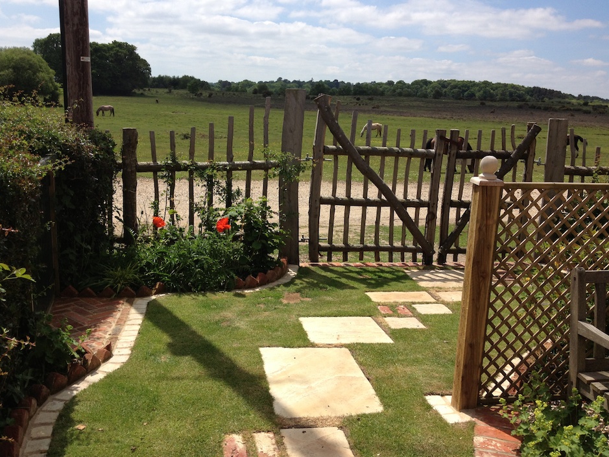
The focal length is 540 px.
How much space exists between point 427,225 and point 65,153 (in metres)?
4.83

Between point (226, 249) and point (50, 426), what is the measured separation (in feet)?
10.5

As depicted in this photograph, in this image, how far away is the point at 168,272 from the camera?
577 cm

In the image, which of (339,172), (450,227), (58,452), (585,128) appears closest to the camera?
(58,452)

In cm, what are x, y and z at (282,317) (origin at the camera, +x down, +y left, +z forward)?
(85, 21, 513)

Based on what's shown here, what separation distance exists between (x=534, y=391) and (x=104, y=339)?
326 cm

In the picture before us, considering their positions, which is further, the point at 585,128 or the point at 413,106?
the point at 413,106

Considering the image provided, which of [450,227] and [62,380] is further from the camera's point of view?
[450,227]

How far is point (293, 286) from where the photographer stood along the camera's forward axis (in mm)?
6153

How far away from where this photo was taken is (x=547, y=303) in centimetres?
509

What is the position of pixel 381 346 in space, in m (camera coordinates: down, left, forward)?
(0.99, -0.65, 4.47)

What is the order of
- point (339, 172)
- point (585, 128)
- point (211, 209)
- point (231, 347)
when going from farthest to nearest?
point (585, 128) > point (339, 172) > point (211, 209) > point (231, 347)

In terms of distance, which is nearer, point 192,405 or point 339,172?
point 192,405

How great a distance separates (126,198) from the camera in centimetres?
618

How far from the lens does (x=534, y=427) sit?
2842 mm

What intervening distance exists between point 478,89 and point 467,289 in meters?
79.7

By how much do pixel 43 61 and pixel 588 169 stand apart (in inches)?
1275

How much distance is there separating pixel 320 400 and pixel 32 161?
2.60m

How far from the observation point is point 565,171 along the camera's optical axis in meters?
7.92

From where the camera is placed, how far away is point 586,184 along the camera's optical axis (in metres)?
3.35

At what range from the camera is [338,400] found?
3.57m

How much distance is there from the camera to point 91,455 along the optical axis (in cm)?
286

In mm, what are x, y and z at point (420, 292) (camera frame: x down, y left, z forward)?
(739, -1343, 6191)
